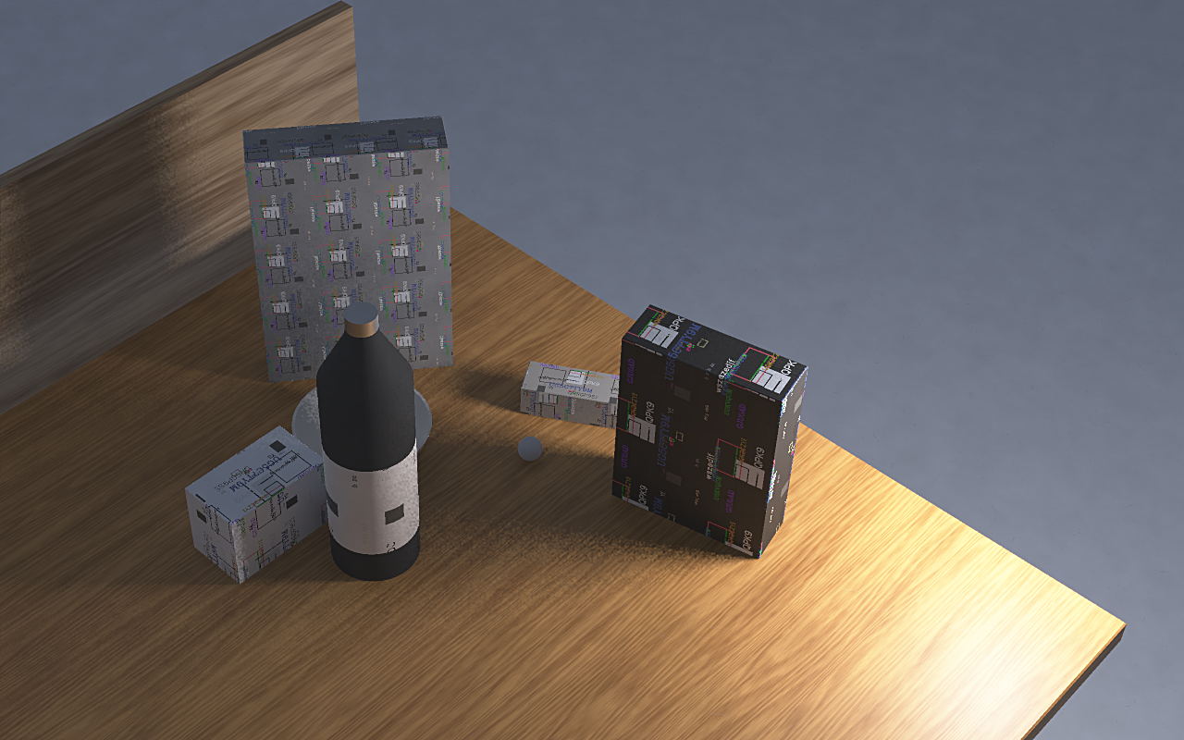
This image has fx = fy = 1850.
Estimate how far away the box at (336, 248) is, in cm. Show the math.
Actual span ≈ 19.8 cm
Endpoints: (256, 256), (450, 238)
Span in the image = √((450 - 256)² + (256 - 238)²) = 195 px
Distance = focal length × actual span / span in the image = 1850 × 19.8 / 195 = 187.8 cm
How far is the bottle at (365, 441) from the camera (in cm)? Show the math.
Actual span ≈ 8.5 cm
Endpoints: (322, 444), (415, 438)
Span in the image = √((415 - 322)² + (444 - 438)²) = 93 px
Distance = focal length × actual span / span in the image = 1850 × 8.5 / 93 = 169.1 cm
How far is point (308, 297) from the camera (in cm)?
193.0
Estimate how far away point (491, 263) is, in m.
2.164
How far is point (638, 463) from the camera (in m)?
1.851
